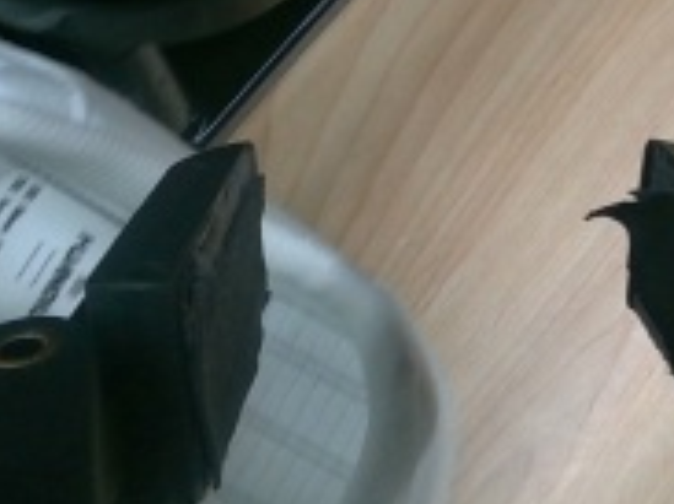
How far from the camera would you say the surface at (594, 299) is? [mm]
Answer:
231
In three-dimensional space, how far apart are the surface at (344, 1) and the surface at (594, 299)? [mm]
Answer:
116
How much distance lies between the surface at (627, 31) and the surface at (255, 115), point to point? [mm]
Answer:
118
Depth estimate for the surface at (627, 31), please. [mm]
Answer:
241
